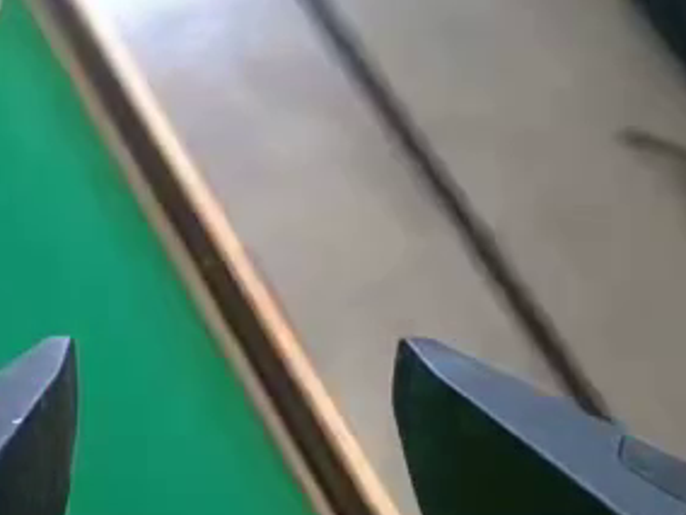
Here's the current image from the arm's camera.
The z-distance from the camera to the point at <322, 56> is 2.1 m.
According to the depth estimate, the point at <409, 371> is 0.1 m from the camera.
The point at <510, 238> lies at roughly 2.0 m from the camera.
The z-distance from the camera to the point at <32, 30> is 0.6 m.
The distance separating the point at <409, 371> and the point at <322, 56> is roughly 2.0 m.
